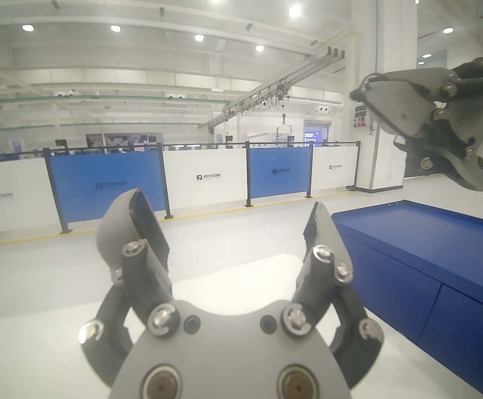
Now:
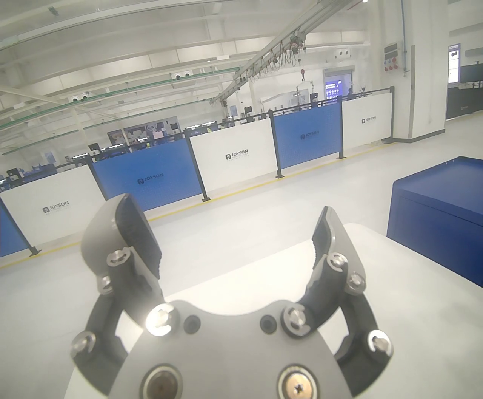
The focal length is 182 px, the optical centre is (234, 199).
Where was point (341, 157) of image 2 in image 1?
[308, 196]
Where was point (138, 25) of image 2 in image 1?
[141, 42]
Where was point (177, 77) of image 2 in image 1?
[170, 97]
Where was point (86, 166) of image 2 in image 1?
[43, 159]
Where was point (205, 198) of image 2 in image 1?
[168, 216]
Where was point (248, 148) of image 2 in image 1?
[221, 173]
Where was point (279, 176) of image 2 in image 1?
[248, 205]
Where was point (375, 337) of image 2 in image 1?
on the gripper
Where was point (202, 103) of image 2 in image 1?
[190, 126]
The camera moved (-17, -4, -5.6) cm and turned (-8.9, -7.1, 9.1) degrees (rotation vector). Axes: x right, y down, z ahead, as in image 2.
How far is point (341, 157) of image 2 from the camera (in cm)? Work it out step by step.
In image 1: (308, 196)
Lens distortion: small
Without the rotation = (308, 196) rotated by (8.9, 7.1, -9.1) degrees = (334, 152)
Disparity in x = 334 - 341 = -7 px, too small to triangulate
Depth by eye: about 356.8 cm
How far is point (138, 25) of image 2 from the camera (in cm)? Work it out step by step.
In image 1: (141, 42)
Lens distortion: too large to triangulate
Depth by eye: about 361.9 cm
